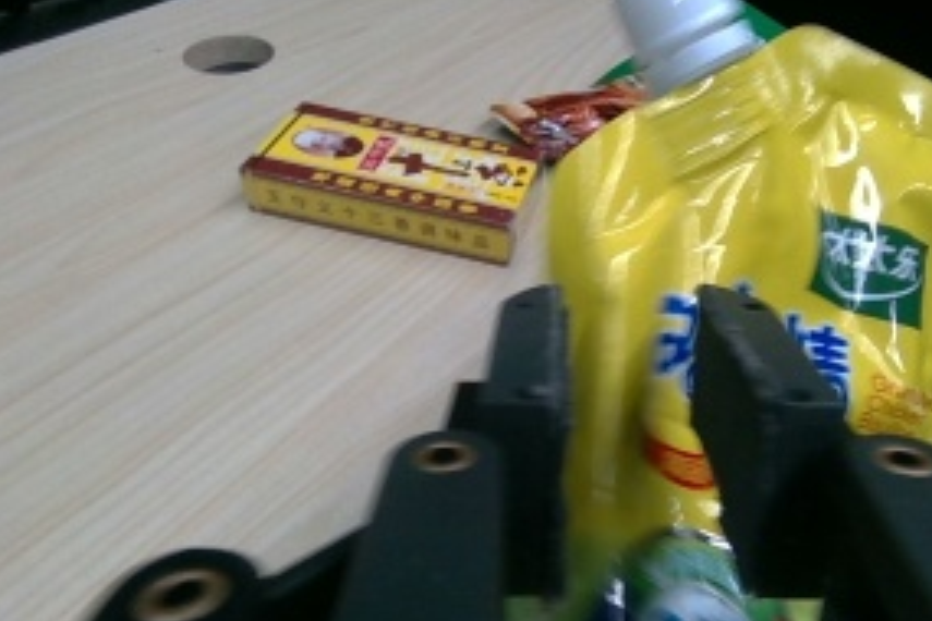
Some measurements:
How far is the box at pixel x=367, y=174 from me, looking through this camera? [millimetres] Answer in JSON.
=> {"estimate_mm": 309}
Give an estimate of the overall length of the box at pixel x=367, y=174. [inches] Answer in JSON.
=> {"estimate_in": 4.7}
